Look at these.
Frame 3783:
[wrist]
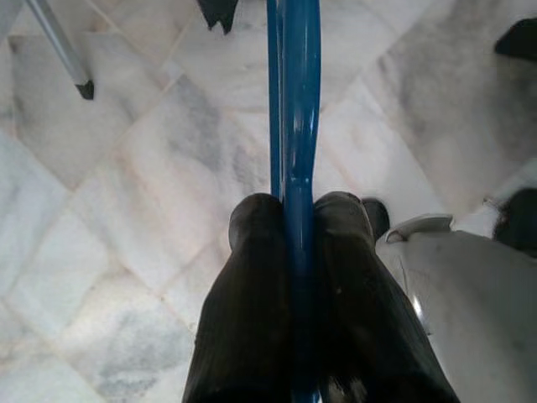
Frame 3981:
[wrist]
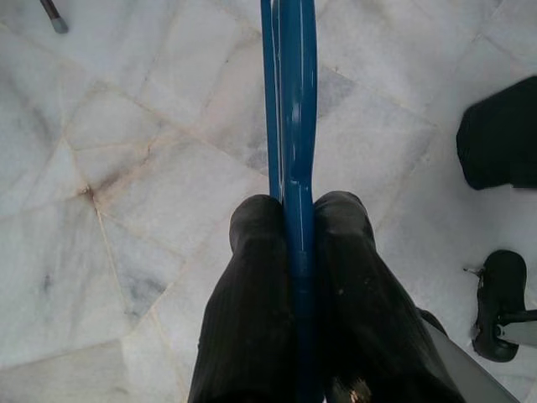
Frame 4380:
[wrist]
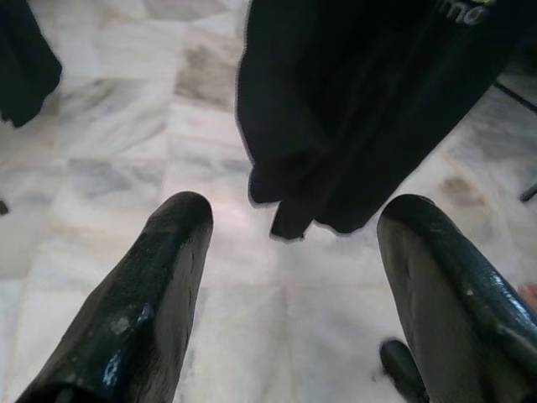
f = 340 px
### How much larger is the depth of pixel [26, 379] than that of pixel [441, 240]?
54.9 centimetres

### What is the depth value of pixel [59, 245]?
76.9 centimetres

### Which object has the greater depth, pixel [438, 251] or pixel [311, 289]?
pixel [311, 289]

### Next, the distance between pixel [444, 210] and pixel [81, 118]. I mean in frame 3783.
68.6 centimetres

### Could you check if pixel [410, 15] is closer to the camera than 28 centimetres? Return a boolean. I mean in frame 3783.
false

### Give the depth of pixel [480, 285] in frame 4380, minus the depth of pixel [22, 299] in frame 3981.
-61.0 centimetres

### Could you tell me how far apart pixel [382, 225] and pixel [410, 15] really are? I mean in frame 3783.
35.8 centimetres

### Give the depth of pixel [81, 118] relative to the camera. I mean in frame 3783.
63.7 centimetres

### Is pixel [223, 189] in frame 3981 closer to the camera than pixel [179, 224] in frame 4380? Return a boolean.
false

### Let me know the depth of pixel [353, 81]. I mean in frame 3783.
57.9 centimetres

